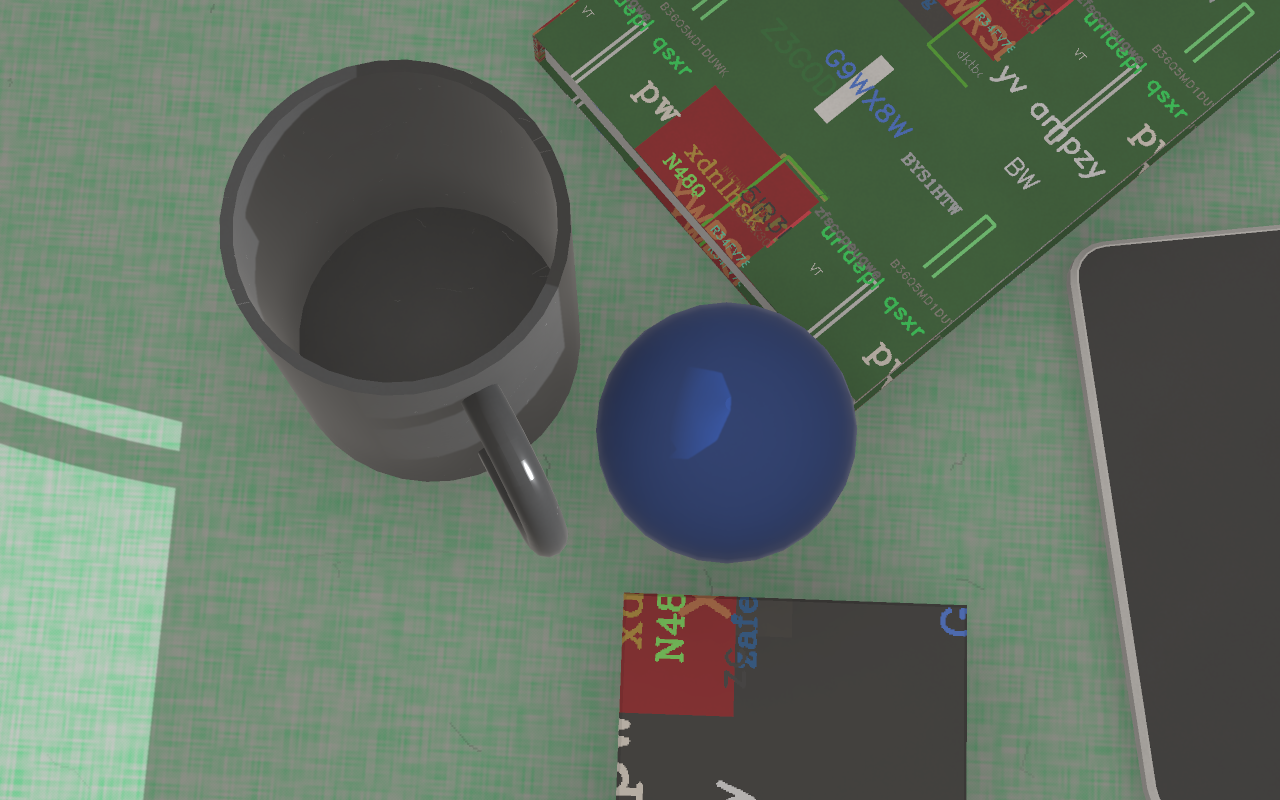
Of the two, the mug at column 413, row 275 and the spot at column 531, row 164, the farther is the mug at column 413, row 275.
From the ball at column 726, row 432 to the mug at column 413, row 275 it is 11.8 centimetres.
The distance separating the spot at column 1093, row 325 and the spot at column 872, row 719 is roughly 12.7 centimetres.
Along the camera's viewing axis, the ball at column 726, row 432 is 50.7 centimetres out.
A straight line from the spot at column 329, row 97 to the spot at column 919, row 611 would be 19.5 centimetres long.
